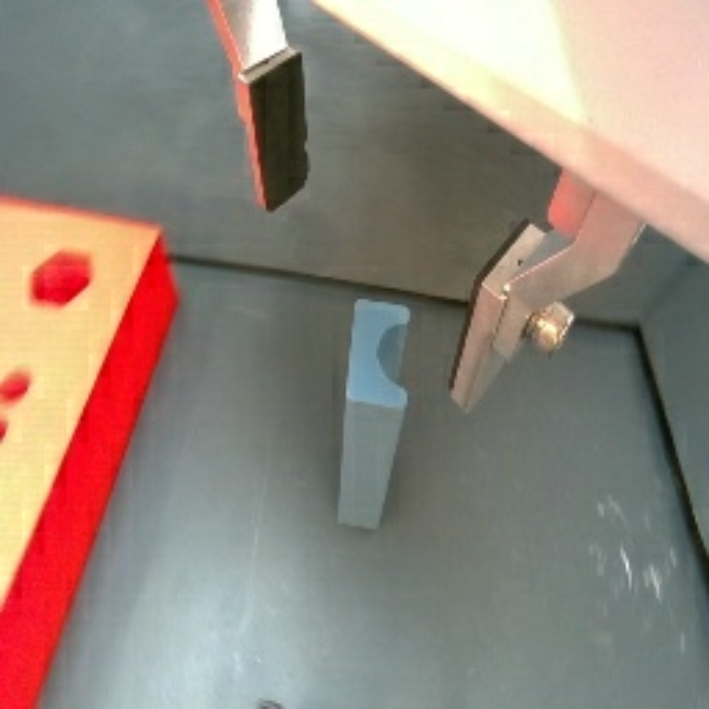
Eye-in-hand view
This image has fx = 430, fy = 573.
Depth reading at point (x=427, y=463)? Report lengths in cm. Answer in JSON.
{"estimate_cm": 26.2}
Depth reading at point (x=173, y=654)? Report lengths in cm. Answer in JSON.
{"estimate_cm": 21.0}
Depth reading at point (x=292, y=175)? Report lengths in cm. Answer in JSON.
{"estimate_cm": 15.0}
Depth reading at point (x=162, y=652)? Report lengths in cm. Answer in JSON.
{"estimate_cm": 21.0}
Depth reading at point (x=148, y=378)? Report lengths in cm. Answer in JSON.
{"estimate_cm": 27.5}
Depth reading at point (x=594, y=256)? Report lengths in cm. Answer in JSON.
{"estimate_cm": 9.3}
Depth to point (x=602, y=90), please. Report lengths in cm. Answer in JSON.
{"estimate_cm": 6.9}
